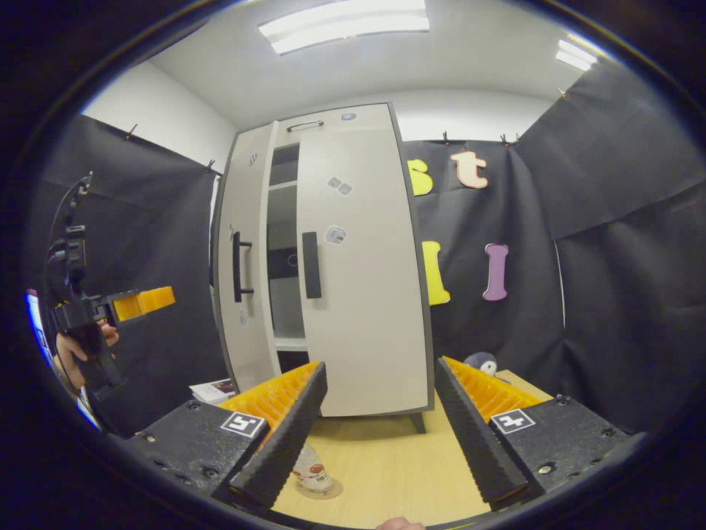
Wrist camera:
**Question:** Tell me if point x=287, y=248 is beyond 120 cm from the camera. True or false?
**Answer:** false

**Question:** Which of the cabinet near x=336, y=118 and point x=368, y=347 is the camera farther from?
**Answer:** cabinet near x=336, y=118

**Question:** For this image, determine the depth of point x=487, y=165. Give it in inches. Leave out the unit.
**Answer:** 39.7

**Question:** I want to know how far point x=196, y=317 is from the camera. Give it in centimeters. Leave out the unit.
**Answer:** 94.5

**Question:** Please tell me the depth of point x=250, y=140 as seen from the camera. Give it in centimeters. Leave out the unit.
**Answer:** 60.0

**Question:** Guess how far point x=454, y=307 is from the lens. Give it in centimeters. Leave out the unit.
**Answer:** 97.6

